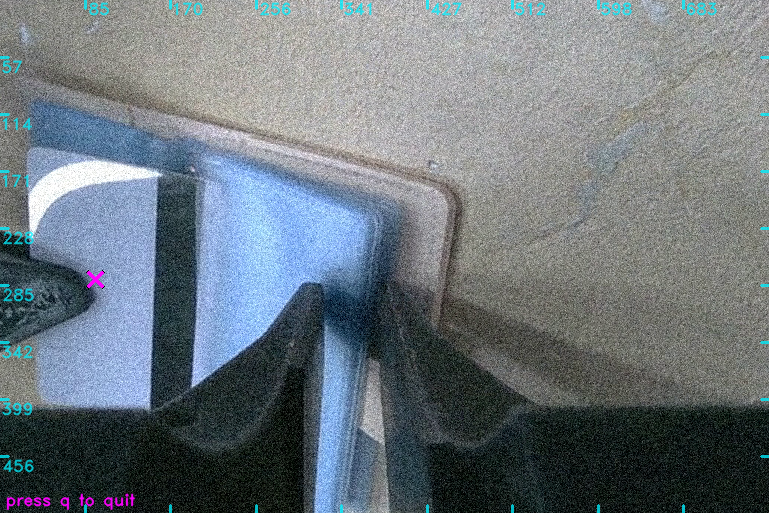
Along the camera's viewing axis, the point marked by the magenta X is 184 millimetres out.
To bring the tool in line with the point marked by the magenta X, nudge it left.
